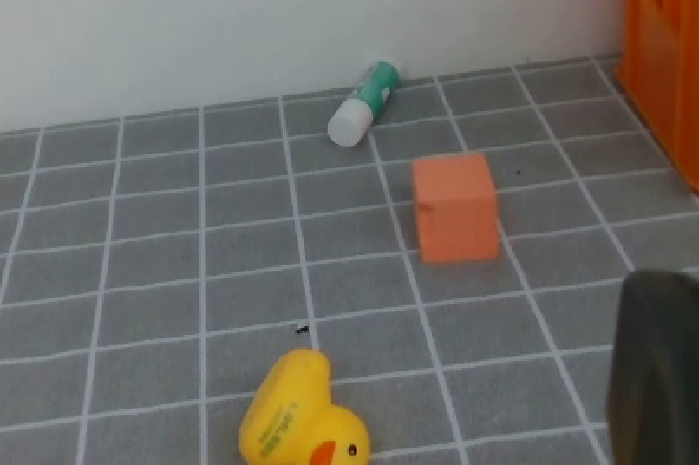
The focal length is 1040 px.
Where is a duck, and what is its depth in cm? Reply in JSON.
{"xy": [304, 424], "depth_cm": 37.6}
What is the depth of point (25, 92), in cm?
65.6
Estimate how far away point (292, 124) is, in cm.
63.6
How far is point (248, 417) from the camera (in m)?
0.396
